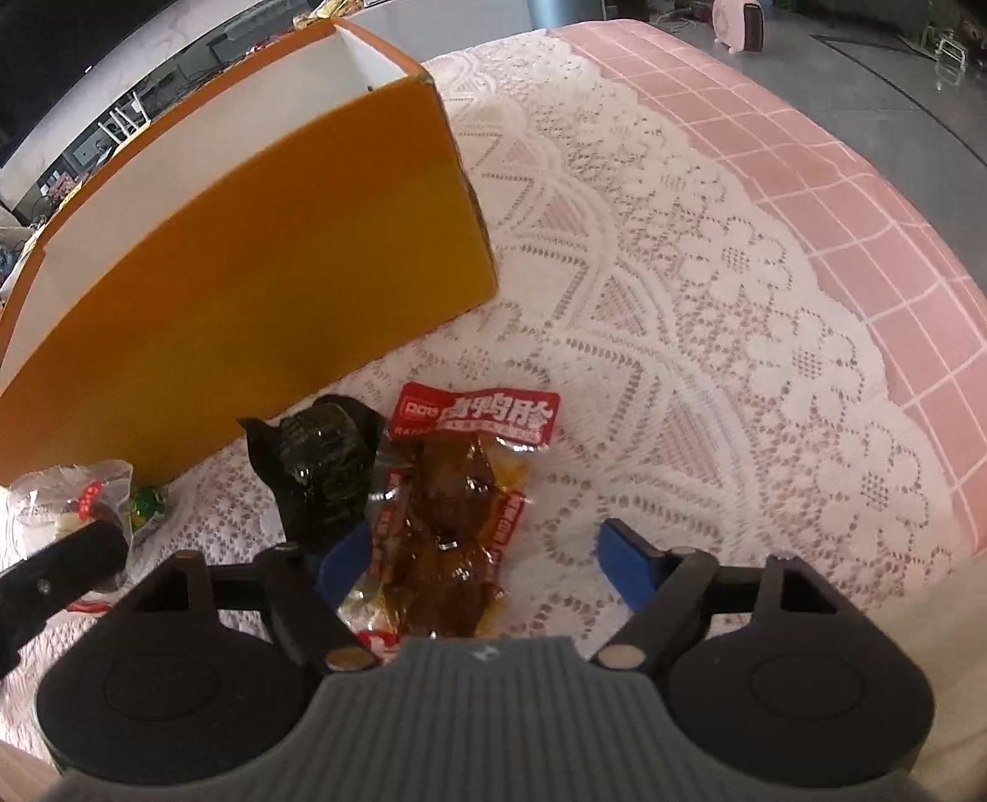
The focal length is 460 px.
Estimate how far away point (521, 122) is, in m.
0.275
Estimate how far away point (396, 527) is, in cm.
16.2
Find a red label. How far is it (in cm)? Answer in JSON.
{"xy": [516, 416], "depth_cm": 17.1}
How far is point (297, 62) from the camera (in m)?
0.222
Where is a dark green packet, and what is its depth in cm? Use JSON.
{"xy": [313, 461], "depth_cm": 15.9}
